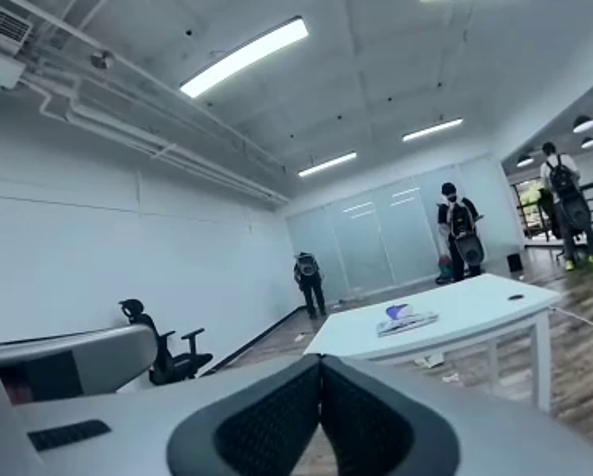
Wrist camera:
[request] Where along the depth axis is the table at [477, 308], counting from the camera?
[reply] 0.66 m
[request] How far from the camera would you say the pack at [412, 317] is?
[reply] 0.74 m
[request] distance from camera to pixel [385, 228]?
[reply] 5.01 m
[request] Tell me the distance from the viewpoint to pixel [420, 175].
[reply] 4.77 m
